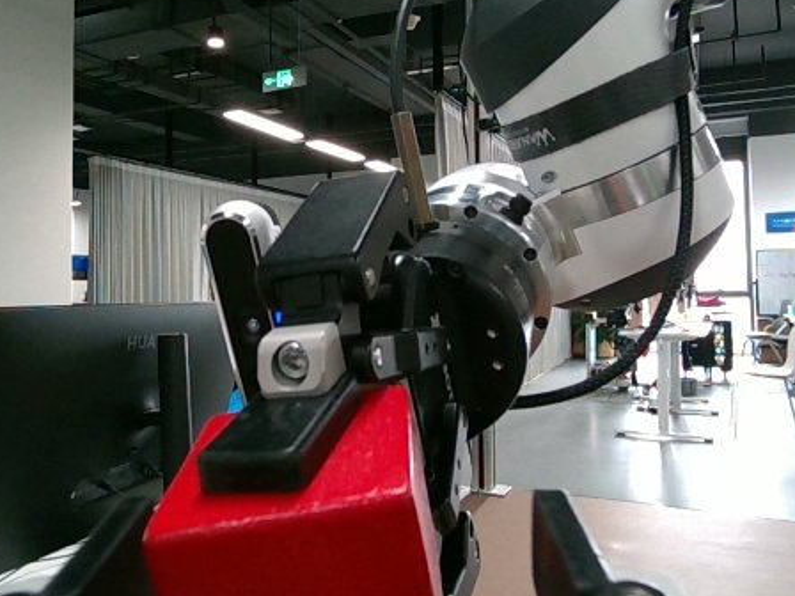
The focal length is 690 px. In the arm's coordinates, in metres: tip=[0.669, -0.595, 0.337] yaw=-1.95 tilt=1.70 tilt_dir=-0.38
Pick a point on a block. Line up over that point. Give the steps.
Block: at (306, 563)
Where the gripper would land: (347, 510)
Offset right in the image ~ -0.005 m
Offset up in the image ~ -0.048 m
Image right, in the arm's axes = (cos(yaw), sin(yaw)) = (cos(-1.95), sin(-1.95)) = (-0.370, -0.929)
Image up, in the arm's axes = (-sin(yaw), cos(yaw)) = (0.929, -0.370)
Move = offset right * image right + offset up * image up = -0.005 * (-0.370, -0.929) + (-0.048) * (0.929, -0.370) = (-0.043, 0.022) m
New position = tip + move = (0.669, -0.595) + (-0.043, 0.022) = (0.626, -0.573) m
Distance to move = sqrt((-0.043)**2 + 0.022**2) = 0.048 m
Already lined up (within 0.02 m)? 0.048 >= 0.02, so no
